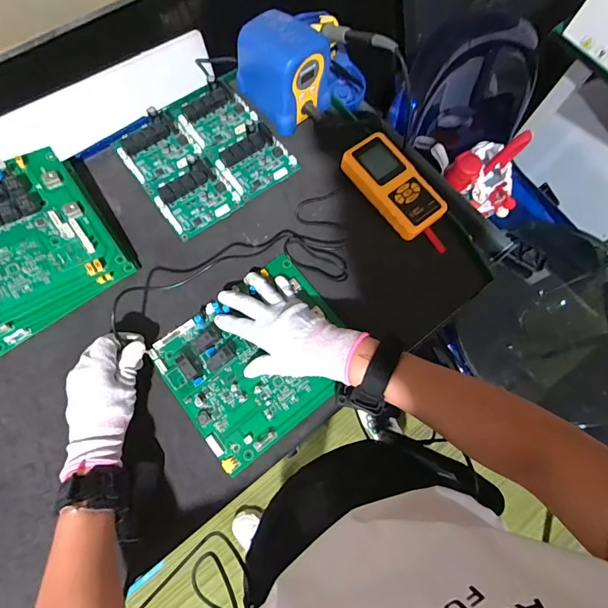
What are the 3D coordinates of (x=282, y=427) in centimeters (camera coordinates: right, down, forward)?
(-2.4, 13.7, 43.6)

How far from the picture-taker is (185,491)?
415 millimetres

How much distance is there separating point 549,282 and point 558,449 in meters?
1.012

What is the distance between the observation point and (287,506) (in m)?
0.415

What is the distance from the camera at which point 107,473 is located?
1.133ft

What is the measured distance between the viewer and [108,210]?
1.668 feet

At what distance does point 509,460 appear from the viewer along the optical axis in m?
0.323

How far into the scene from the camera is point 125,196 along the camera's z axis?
515 mm

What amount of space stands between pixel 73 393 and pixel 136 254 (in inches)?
7.32

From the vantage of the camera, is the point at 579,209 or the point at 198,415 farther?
the point at 579,209

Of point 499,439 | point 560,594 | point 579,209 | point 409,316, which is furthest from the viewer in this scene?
point 579,209

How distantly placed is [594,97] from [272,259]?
85.8 centimetres

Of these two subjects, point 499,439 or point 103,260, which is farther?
point 103,260

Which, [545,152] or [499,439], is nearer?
[499,439]

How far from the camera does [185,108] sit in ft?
1.790

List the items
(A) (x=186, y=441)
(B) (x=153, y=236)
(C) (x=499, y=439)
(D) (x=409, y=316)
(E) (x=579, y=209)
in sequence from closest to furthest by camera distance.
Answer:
(C) (x=499, y=439) < (A) (x=186, y=441) < (B) (x=153, y=236) < (D) (x=409, y=316) < (E) (x=579, y=209)

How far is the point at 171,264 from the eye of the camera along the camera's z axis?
491 millimetres

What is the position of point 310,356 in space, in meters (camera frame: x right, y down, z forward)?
(0.006, 0.052, 0.388)

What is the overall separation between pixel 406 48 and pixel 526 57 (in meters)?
0.271

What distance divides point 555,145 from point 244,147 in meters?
0.944

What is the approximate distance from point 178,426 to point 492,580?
32.0cm

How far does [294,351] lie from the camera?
395 mm

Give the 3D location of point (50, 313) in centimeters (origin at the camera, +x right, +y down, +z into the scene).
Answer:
(-28.9, 1.0, 44.9)
